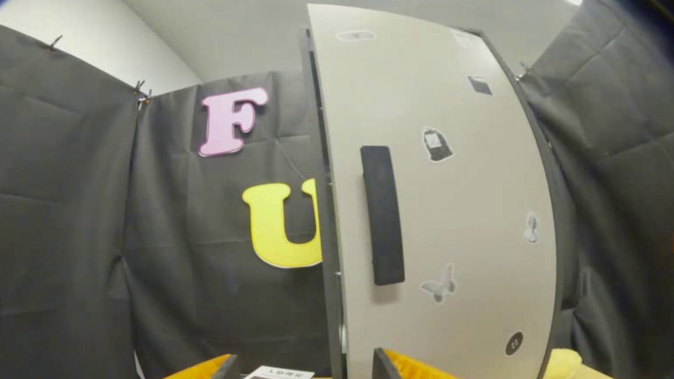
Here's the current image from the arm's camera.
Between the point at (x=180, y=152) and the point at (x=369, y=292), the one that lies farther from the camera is the point at (x=180, y=152).
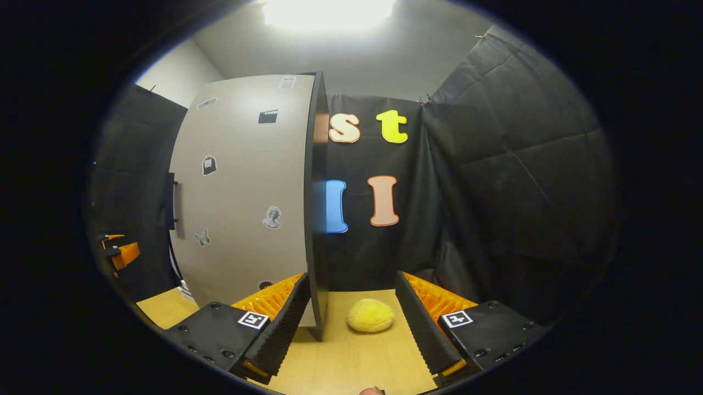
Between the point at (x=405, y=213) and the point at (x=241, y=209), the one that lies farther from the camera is the point at (x=405, y=213).
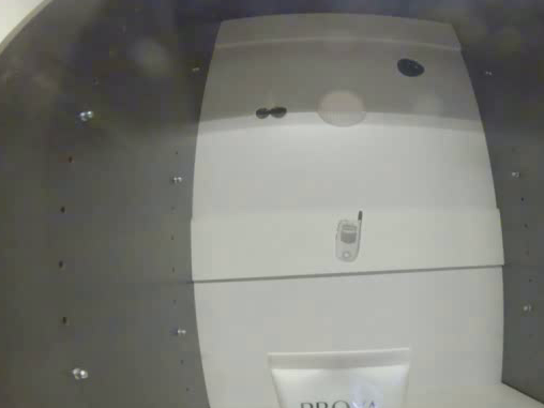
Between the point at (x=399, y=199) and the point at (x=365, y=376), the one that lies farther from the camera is the point at (x=399, y=199).
